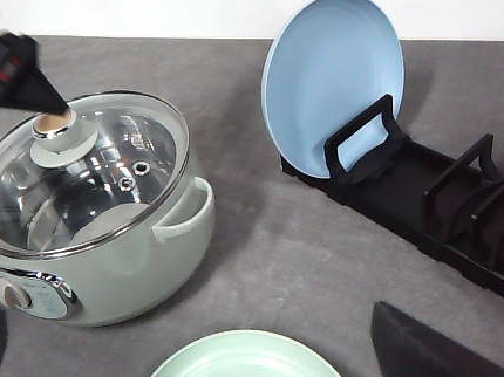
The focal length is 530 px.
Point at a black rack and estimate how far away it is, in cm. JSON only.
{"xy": [435, 213], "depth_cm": 51.7}
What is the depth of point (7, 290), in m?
0.50
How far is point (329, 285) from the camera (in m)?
0.53
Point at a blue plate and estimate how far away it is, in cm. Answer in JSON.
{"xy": [334, 60], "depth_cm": 59.6}
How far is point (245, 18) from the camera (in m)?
0.88
